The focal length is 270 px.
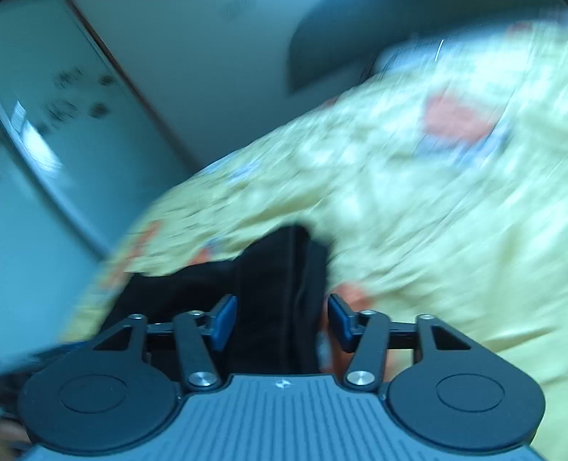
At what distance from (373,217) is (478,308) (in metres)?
0.12

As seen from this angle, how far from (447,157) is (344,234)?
12.6 cm

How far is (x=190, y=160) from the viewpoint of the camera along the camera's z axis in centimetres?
156.0

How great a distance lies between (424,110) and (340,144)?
134mm

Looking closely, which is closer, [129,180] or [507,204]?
[507,204]

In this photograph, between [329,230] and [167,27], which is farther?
[167,27]

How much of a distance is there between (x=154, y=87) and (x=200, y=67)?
325 millimetres

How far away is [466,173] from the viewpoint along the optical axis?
184mm

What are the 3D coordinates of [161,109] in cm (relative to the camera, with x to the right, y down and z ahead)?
(-71.9, -71.7, 135.0)

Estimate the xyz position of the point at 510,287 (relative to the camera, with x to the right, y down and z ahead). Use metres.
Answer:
(0.124, 0.030, 0.105)

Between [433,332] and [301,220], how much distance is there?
198mm

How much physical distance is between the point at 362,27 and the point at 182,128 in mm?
1113

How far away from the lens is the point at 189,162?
157.2 centimetres

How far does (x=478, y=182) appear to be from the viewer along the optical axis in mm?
169

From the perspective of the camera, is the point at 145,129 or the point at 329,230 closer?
the point at 329,230

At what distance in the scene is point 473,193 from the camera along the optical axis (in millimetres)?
166

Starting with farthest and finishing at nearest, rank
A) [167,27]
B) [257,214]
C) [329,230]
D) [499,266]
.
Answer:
[167,27], [257,214], [329,230], [499,266]

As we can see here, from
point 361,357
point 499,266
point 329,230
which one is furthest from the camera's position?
point 329,230

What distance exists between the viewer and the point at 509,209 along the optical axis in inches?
5.37

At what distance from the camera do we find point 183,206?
0.54 metres

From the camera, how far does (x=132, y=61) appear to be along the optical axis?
1141 mm

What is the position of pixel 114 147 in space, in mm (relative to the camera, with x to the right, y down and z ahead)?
(-812, -403, 1061)

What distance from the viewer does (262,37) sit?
1.03 meters
